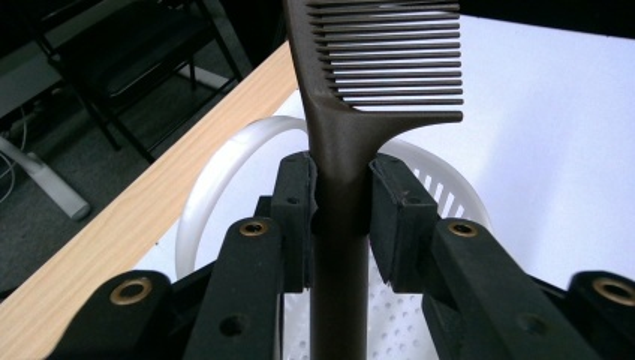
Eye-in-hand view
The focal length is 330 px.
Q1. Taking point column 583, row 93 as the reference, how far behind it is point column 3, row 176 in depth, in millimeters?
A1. 1038 millimeters

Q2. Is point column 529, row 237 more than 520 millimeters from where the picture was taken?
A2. no

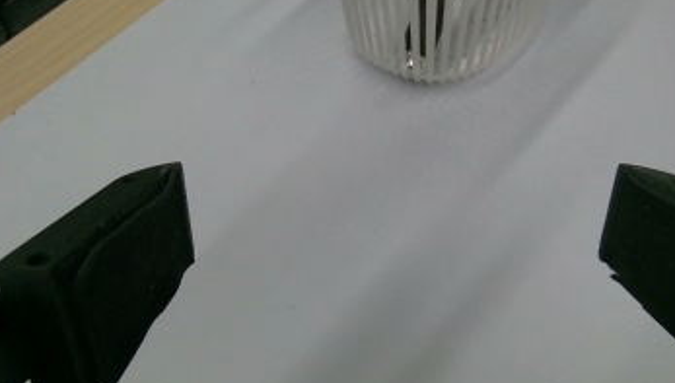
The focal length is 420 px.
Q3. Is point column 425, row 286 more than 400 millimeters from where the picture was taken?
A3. no

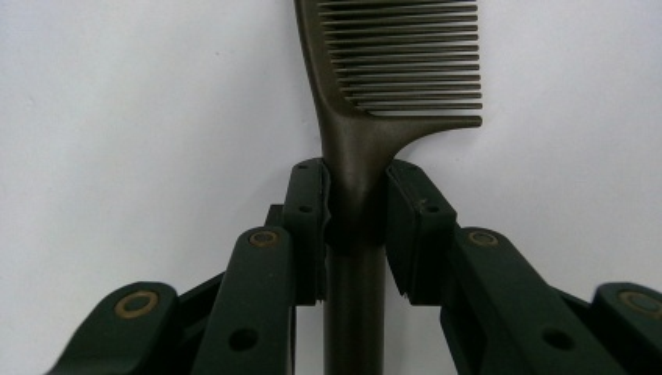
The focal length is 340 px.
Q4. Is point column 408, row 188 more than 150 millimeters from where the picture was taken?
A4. no

